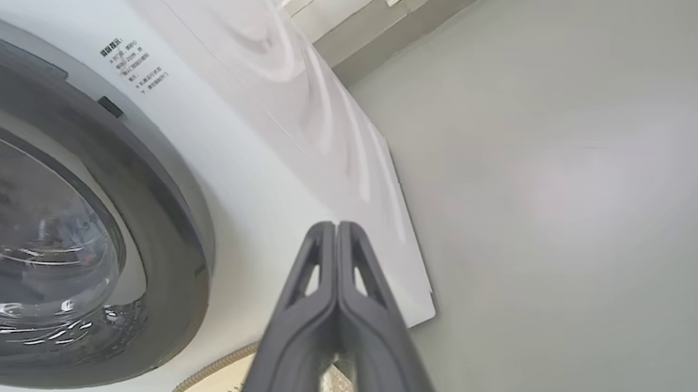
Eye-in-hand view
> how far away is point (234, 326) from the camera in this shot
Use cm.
55.4 cm
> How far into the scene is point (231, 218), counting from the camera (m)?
0.439 m
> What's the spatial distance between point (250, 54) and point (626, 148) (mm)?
473 mm
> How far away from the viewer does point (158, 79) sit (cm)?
34.1 cm
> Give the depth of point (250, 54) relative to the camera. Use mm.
452 mm
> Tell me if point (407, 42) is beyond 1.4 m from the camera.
no
